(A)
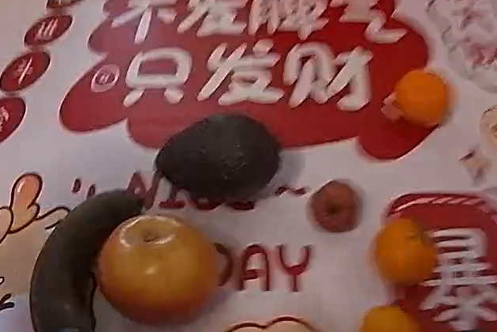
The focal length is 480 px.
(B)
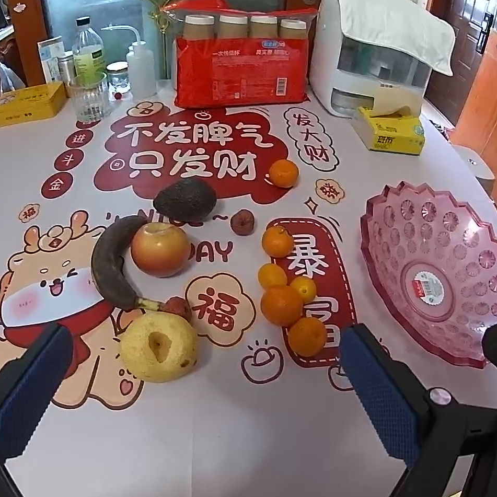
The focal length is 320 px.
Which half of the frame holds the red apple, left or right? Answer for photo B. left
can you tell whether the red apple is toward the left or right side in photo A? left
